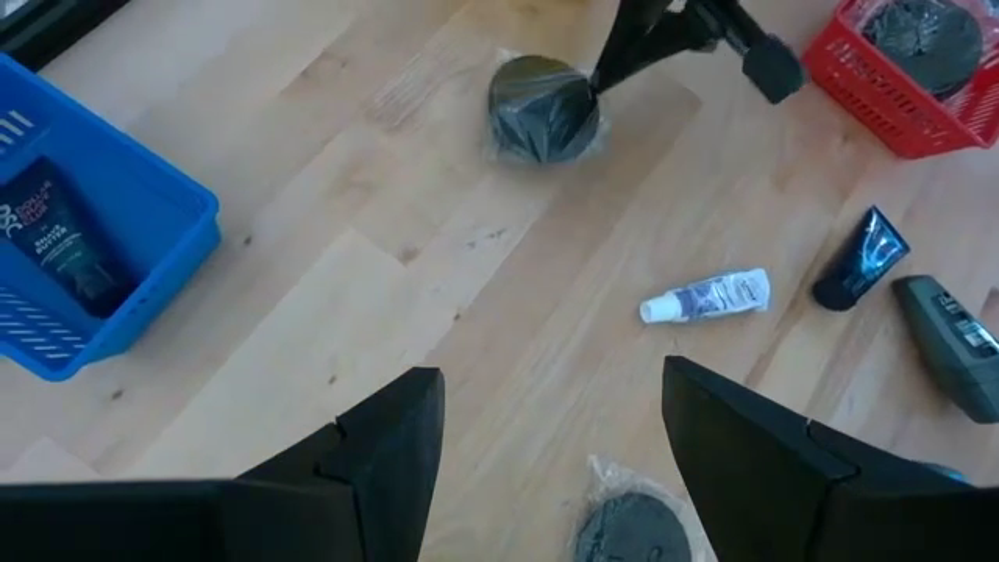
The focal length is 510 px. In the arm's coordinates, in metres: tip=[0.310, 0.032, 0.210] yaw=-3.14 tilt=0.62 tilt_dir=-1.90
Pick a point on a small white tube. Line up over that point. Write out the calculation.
Small white tube: pixel (734, 294)
Going straight down, the gripper lands at: (442, 396)
Offset right in the picture ≈ 0.196 m
Offset up in the picture ≈ 0.070 m
Picture right, in the arm's axes = (cos(yaw), sin(yaw)) = (cos(-3.14), sin(-3.14)) = (-1.000, -0.002)
Picture up, in the arm's axes = (-sin(yaw), cos(yaw)) = (0.002, -1.000)
Move = offset right × picture right + offset up × picture up = 0.196 × (-1.000, -0.002) + 0.070 × (0.002, -1.000) = (-0.196, -0.070) m
New position = tip + move = (0.310, 0.032) + (-0.196, -0.070) = (0.114, -0.038) m
Length of the move = √((-0.196)² + (-0.070)²) = 0.208 m
Lined up before moving (within 0.02 m)? 0.208 ≥ 0.02, so no
